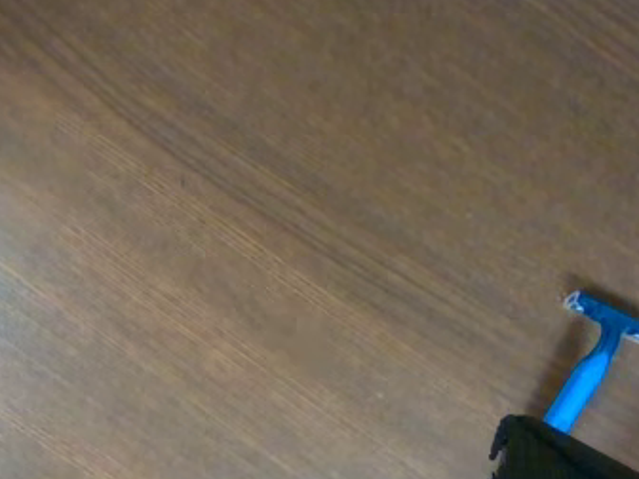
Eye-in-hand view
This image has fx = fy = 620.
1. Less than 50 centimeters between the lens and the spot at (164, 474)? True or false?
true
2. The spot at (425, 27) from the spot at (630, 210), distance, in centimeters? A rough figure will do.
14 centimeters
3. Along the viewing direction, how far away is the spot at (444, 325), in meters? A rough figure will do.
0.35 meters
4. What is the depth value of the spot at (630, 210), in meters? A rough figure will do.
0.35 meters
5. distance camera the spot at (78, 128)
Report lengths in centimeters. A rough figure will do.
33 centimeters
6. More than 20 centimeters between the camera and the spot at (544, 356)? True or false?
true
